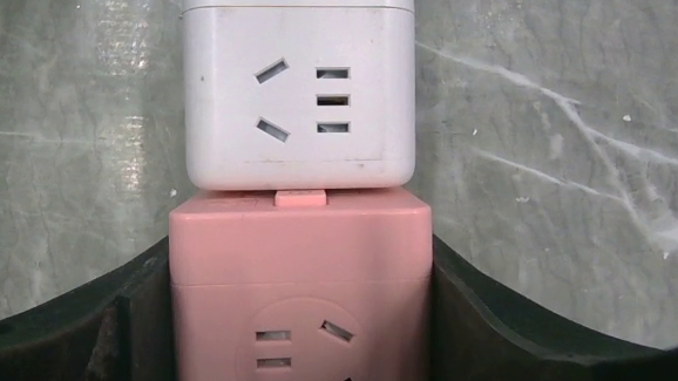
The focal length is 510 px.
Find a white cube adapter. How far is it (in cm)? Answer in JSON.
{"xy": [296, 74], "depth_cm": 11.9}
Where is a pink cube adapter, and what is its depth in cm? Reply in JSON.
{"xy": [302, 333], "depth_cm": 11.0}
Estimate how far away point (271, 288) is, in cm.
11.0
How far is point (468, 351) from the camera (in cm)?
8.7
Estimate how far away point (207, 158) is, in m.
0.119
